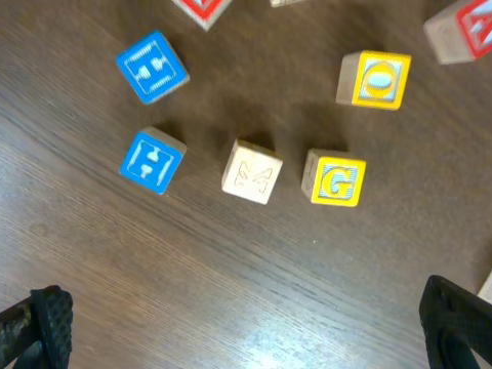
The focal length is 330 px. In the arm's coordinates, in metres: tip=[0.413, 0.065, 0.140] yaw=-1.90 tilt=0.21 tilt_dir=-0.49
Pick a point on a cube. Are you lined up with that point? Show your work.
Cube: at (477, 25)
Going straight down, the gripper lands at: (229, 190)
Error right in the image ≈ 0.143 m
Error up in the image ≈ 0.099 m
Image right, in the arm's axes = (cos(yaw), sin(yaw)) = (cos(-1.90), sin(-1.90)) = (-0.323, -0.946)
Image up, in the arm's axes = (-sin(yaw), cos(yaw)) = (0.946, -0.323)
Move = error right * image right + error up * image up = 0.143 * (-0.323, -0.946) + 0.099 * (0.946, -0.323) = (0.047, -0.167) m
New position = tip + move = (0.413, 0.065) + (0.047, -0.167) = (0.460, -0.102) m
Length of the move = sqrt(0.047^2 + (-0.167)^2) = 0.173 m
Lined up (within 0.02 m)? 0.173 >= 0.02, so no
